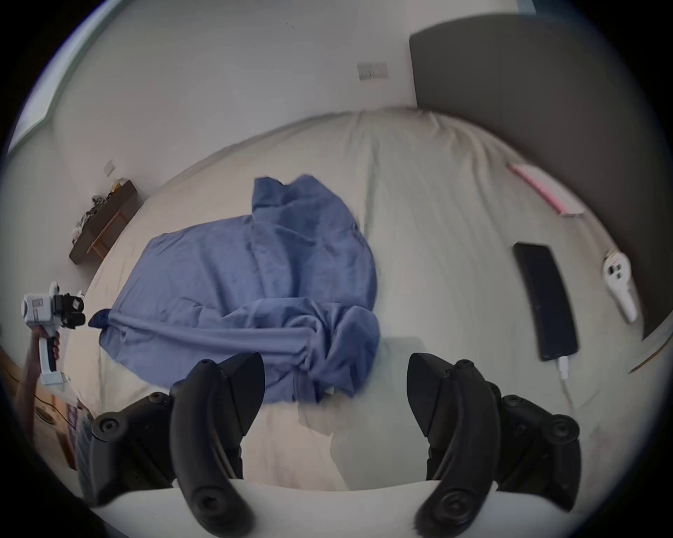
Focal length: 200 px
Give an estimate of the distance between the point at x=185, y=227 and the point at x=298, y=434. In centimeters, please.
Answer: 52.5 cm
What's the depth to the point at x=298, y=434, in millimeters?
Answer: 134 mm
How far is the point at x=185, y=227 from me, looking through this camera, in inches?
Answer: 16.4 in
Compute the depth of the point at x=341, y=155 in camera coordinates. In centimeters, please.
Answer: 45.9 cm
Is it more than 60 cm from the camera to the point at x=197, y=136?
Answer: yes
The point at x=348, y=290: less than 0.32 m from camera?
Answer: yes
